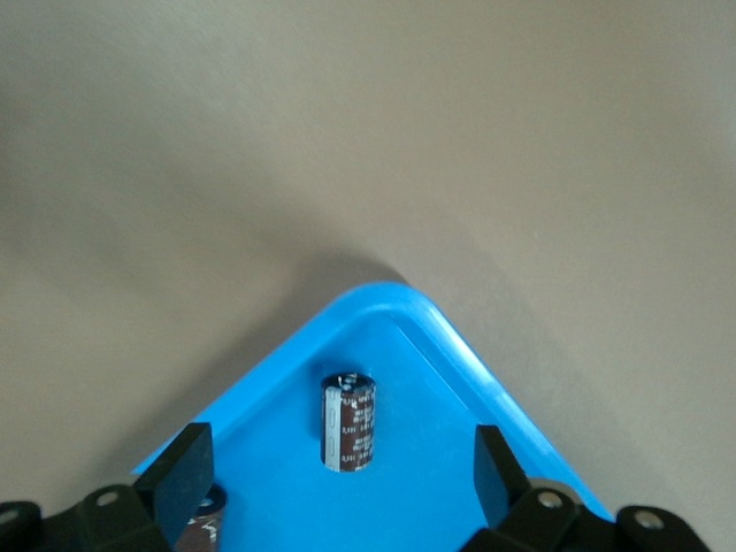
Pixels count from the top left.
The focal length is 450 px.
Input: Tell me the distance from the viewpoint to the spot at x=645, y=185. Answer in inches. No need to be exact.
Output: 10
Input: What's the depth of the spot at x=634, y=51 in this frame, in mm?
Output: 242
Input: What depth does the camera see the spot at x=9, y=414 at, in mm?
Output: 249
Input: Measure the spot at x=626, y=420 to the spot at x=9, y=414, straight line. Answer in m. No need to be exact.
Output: 0.37
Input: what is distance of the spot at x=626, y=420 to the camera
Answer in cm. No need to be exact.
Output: 28
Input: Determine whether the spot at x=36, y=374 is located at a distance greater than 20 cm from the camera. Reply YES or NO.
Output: YES
